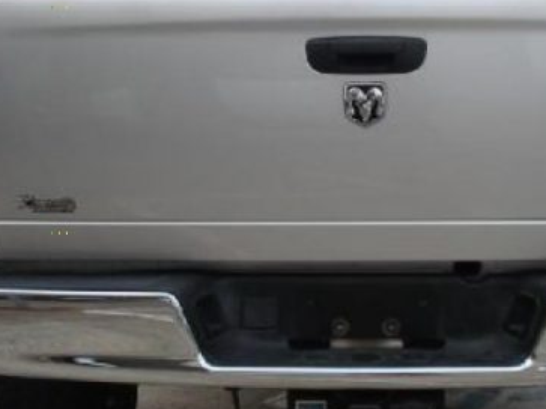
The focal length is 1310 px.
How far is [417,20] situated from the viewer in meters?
3.40

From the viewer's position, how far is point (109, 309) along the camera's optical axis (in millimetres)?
3458

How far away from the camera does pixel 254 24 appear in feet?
11.3

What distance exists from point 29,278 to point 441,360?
3.68 ft

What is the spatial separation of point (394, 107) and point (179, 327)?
800 millimetres

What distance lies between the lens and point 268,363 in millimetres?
3470

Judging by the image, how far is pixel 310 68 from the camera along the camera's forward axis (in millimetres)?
3427

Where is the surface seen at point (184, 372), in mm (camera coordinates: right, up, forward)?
(-231, -437, 3466)

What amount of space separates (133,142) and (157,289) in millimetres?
395

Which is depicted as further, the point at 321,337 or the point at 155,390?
the point at 155,390

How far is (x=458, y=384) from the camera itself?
3.40m

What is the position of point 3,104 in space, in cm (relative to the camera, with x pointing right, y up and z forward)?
(-71, 27, 353)

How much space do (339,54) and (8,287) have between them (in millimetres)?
1070

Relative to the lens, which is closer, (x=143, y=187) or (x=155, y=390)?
(x=143, y=187)

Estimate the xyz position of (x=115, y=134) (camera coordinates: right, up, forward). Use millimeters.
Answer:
(-418, 186, 3504)

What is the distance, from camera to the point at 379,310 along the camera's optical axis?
11.7 feet

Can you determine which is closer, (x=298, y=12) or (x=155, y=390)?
(x=298, y=12)

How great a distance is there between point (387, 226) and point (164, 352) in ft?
2.20

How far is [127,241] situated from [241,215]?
1.04 feet

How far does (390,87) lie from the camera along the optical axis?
11.2 feet

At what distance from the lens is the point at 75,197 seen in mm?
3538
